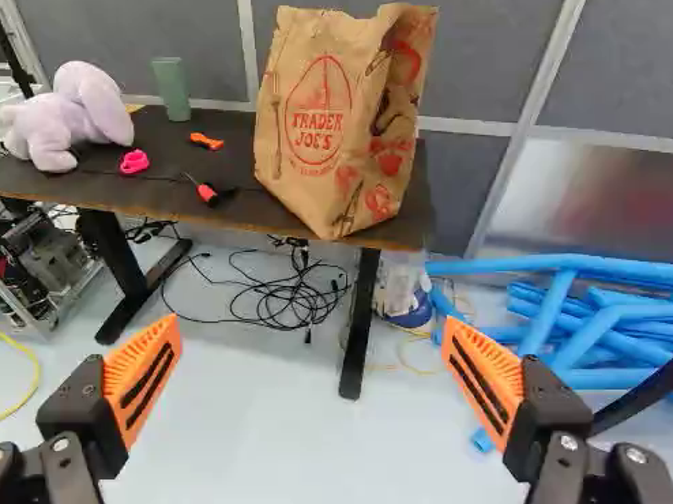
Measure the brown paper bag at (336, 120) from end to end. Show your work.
Actual size ≈ 34.7 cm
Opposite edges: (318, 237), (353, 16)
Apparent size = sqrt((353 - 318)^2 + (237 - 16)^2) = 224 px
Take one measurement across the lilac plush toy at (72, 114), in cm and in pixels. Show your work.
Actual size ≈ 31.0 cm
Opposite edges: (4, 143), (122, 93)
Apparent size = sqrt((122 - 4)^2 + (143 - 93)^2) = 128 px
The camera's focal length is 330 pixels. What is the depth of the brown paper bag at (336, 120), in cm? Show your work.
Depth = focal length * actual size / apparent size = 330 * 34.7 / 224 = 51.1 cm
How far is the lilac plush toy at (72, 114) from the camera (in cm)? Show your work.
Depth = focal length * actual size / apparent size = 330 * 31.0 / 128 = 79.9 cm
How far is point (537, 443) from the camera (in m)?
0.110
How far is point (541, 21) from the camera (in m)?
0.828
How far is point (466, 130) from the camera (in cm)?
105.7
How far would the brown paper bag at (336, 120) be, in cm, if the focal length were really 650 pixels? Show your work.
Depth = focal length * actual size / apparent size = 650 * 34.7 / 224 = 100.7 cm
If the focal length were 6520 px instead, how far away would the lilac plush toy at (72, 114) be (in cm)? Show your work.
Depth = focal length * actual size / apparent size = 6520 * 31.0 / 128 = 1579.1 cm
